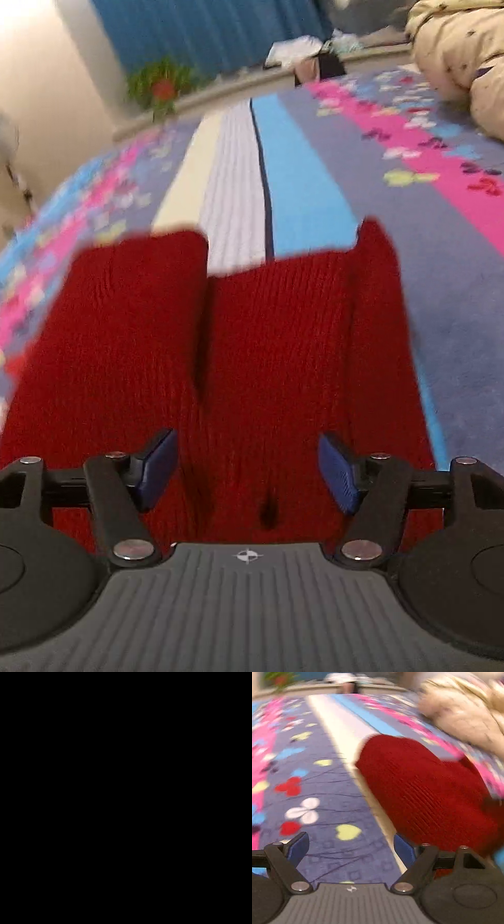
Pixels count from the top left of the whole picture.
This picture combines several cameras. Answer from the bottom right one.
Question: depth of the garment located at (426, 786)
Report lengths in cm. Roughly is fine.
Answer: around 27 cm

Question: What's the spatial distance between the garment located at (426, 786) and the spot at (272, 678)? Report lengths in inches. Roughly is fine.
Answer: around 87 in

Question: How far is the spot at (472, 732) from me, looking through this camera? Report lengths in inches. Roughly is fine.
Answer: around 29 in

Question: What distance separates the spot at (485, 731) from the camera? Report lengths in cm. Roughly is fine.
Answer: around 71 cm

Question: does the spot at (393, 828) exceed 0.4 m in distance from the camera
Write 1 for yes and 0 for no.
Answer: 0

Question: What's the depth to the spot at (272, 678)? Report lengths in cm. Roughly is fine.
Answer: around 142 cm

